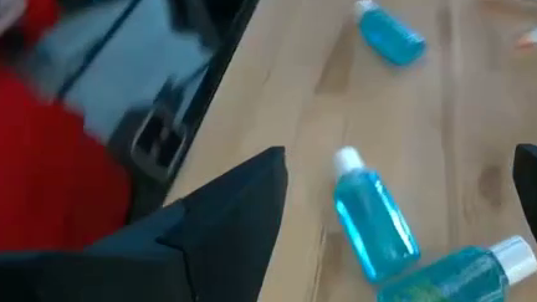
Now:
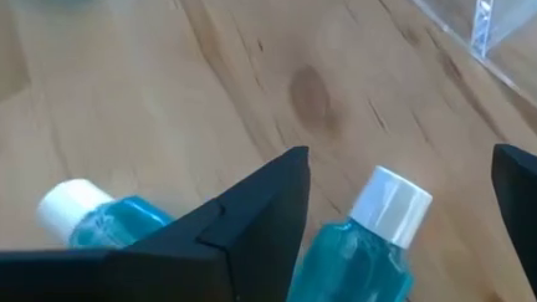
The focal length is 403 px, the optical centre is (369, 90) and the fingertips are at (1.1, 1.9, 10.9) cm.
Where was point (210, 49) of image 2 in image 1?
[447, 128]
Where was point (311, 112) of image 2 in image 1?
[487, 192]
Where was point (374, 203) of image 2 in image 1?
[506, 248]
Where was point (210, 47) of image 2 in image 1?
[447, 127]
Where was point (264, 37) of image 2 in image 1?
[479, 138]
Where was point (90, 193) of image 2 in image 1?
[355, 160]
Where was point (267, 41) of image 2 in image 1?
[479, 141]
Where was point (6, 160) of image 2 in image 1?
[317, 122]
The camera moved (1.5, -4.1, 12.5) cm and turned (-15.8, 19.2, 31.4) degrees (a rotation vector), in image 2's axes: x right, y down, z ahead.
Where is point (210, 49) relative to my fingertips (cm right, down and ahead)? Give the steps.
Match in image 1: (447, 128)
Lens distortion: small
Corrected for the turn = (447, 128) rotated by (15.8, -19.2, -31.4) degrees = (295, 11)
Shift in x = 295 − 210 = 85 px
Pixels from centre = 295 − 369 = -74 px
Depth = (focal length × move right − pixels from centre × move ahead) / shift = (403 × 1.5 − (-74) × 12.5) / 85 = (604.5 − (-925)) / 85 = 1529.5 / 85 = 18.0 cm
Right of the camera = (x − centre x) × depth / focal length = (210 − 369) × 18.0 / 403 = -7.1 cm
Down from the camera = (y − centre y) × depth / focal length = (49 − 90) × 18.0 / 403 = -1.8 cm
From the fingertips = (right, down, depth) − fingertips = (-7.1, -1.8, 18.0) − (1.1, 1.9, 10.9) = (-8.2, -3.7, 7.1) cm
If I closed now, would that point be between the fingertips? no
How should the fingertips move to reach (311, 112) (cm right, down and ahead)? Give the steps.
Match in image 1: (487, 192)
Lens distortion: small
Corrected for the turn = (487, 192) rotated by (15.8, -19.2, -31.4) degrees = (358, 45)
Shift in y = 45 − 112 = -67 px
Pixels from centre = 45 − 90 = -45 px
Depth = (focal length × move down − pixels from centre × move ahead) / shift = (403 × (-4.1) − (-45) × 12.5) / (-67) = (-1652.3 − (-562.5)) / (-67) = -1089.8 / (-67) = 16.3 cm
Right of the camera = (x − centre x) × depth / focal length = (311 − 369) × 16.3 / 403 = -2.3 cm
Down from the camera = (y − centre y) × depth / focal length = (112 − 90) × 16.3 / 403 = 0.9 cm
From the fingertips = (right, down, depth) − fingertips = (-2.3, 0.9, 16.3) − (1.1, 1.9, 10.9) = (-3.4, -1.0, 5.4) cm
If I closed now, would that point be between the fingertips? no
